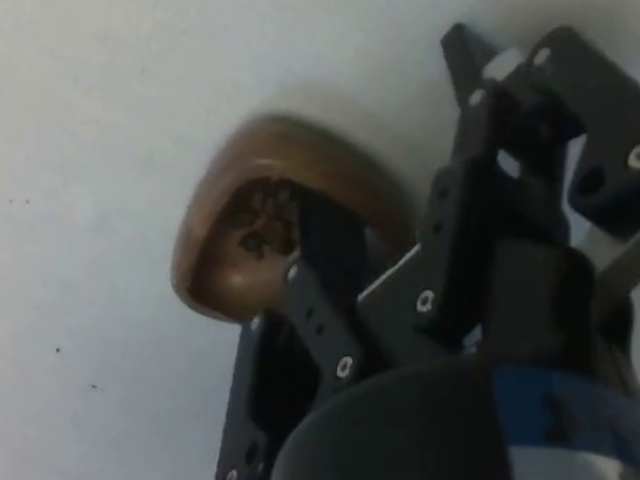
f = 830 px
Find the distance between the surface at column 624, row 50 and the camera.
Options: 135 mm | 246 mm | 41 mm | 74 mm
246 mm

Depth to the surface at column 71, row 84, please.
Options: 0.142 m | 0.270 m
0.270 m

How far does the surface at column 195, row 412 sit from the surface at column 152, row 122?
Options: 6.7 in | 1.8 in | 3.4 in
6.7 in

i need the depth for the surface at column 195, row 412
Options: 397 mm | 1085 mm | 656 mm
397 mm

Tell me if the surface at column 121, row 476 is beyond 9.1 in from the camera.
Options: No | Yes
Yes

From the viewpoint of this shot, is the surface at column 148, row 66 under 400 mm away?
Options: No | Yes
Yes

